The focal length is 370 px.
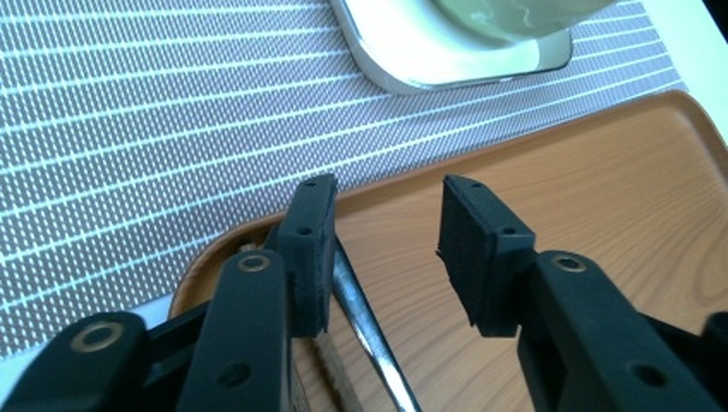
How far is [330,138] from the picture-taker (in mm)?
155

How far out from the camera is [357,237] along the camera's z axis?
143 mm

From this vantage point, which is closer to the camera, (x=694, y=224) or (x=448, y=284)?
(x=448, y=284)

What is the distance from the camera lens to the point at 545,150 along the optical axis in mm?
200

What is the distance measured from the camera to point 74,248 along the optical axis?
0.356ft

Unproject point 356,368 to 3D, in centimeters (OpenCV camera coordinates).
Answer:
(-0.3, 5.6, 12.8)

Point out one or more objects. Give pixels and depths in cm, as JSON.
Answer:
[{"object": "handle", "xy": [364, 335], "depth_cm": 13.1}]

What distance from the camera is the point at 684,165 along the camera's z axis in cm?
26.6

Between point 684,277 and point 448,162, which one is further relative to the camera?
point 684,277

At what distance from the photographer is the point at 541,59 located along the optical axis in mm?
227

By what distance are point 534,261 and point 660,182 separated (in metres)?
0.23

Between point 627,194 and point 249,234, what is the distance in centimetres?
22.4

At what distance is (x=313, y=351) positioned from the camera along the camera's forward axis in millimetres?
125

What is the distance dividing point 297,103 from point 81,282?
0.314 feet

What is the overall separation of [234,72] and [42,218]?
0.260 ft

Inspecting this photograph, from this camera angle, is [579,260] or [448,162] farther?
[448,162]

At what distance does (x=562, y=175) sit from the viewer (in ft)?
0.66

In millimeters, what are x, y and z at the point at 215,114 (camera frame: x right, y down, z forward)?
(-54, -34, 136)
